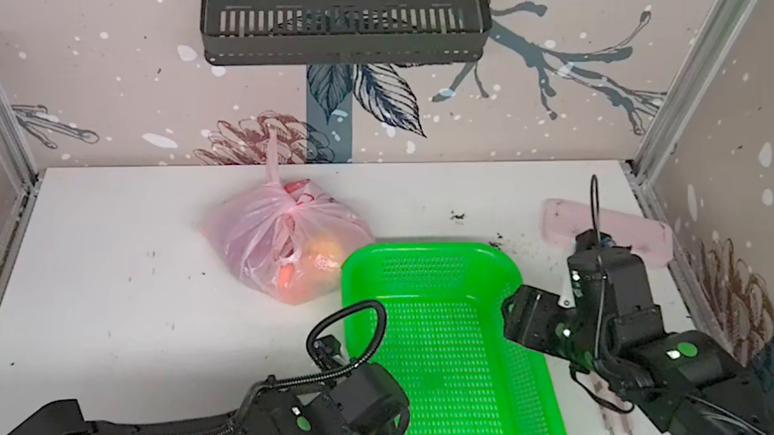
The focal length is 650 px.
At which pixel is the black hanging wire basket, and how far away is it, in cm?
(249, 16), 97.4 cm
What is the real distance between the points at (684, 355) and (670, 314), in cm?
56.7
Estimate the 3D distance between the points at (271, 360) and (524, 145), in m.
0.668
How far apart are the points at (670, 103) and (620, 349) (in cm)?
75.6
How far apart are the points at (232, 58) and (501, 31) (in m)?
0.465
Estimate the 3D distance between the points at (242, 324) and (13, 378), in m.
0.353
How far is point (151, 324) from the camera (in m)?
1.033
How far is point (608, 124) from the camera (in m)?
1.229
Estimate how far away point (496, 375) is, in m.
0.958
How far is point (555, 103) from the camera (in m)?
1.197
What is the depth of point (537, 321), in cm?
72.1
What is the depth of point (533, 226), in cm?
115.2
